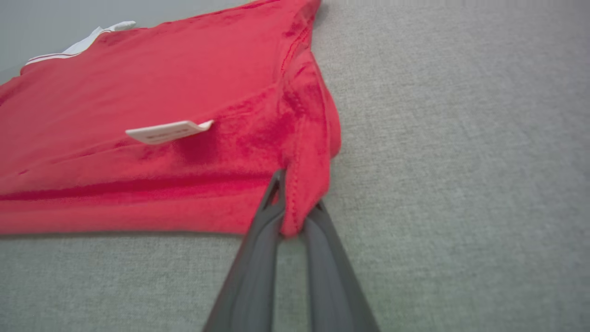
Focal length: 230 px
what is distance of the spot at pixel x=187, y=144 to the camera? around 5.4 inches
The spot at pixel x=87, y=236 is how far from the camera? around 5.2 inches
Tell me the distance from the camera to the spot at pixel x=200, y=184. around 5.2 inches
